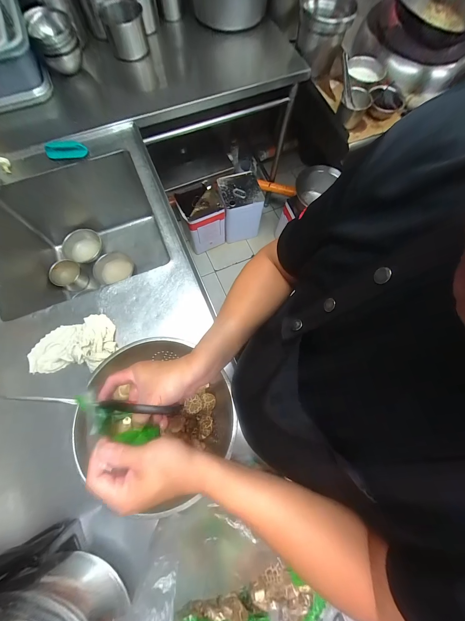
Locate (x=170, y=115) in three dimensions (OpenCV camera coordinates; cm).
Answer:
(-24.6, -77.8, 97.6)

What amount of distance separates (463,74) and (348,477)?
6.211ft

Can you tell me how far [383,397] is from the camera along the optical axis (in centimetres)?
20.9

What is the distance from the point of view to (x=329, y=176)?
51.01 inches

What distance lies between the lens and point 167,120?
100.1 centimetres

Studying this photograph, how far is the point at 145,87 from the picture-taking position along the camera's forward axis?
1222mm

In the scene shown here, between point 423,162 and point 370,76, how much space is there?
125.2 cm

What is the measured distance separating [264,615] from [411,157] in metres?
0.752

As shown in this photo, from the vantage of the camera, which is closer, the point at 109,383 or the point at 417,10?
the point at 109,383

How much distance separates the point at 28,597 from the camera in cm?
36.7

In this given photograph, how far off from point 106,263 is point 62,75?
80.1cm

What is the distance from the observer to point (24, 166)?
874mm

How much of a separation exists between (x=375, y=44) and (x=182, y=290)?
4.567 ft

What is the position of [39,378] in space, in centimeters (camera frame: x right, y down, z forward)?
(-51.2, 18.1, 64.9)

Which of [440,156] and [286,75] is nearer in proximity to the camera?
[440,156]

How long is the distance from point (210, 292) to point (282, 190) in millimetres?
805

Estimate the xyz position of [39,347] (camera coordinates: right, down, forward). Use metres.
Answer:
(-0.529, 0.103, 0.671)

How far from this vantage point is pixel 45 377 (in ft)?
2.136

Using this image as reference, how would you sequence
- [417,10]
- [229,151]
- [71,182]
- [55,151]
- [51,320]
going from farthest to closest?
[229,151]
[417,10]
[71,182]
[55,151]
[51,320]

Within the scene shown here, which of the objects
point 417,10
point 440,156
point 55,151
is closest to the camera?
point 440,156

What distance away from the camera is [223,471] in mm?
297

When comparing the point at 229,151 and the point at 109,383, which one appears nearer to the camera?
the point at 109,383

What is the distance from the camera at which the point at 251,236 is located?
1742mm
